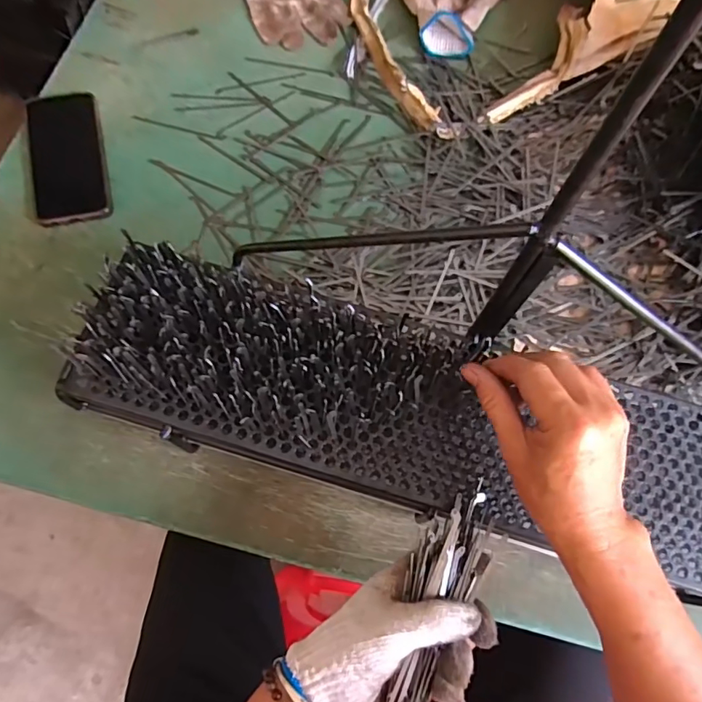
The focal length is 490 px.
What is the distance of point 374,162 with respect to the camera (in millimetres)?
592

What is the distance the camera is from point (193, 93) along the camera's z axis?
63.0 cm

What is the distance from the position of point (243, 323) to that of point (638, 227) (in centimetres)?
44.7

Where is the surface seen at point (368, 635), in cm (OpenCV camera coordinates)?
(1.1, 17.2, 27.6)

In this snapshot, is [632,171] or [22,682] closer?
[632,171]

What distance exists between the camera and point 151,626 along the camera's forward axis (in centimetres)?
47.1

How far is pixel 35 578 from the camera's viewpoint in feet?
3.179

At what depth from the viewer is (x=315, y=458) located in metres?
0.367

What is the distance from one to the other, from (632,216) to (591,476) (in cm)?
40.9

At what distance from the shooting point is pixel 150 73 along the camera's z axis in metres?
0.638

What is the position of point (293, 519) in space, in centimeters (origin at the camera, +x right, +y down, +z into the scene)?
(-5.1, 15.3, 42.6)

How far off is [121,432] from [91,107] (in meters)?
0.388

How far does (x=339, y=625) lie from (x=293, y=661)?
0.035m

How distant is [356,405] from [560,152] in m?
0.419

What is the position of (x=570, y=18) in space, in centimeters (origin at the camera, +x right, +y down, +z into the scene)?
(26.2, -38.8, 63.2)

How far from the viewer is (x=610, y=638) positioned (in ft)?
0.849

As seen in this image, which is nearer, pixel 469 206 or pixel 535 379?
pixel 535 379

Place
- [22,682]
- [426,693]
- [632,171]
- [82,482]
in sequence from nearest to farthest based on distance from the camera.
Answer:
[426,693], [82,482], [632,171], [22,682]

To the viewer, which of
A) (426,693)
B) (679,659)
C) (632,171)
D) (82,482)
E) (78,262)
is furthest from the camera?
(632,171)

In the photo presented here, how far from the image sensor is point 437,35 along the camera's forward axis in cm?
64.9

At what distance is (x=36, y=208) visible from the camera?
54.0 cm

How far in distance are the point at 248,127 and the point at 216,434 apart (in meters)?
0.399

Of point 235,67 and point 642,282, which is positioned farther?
point 235,67
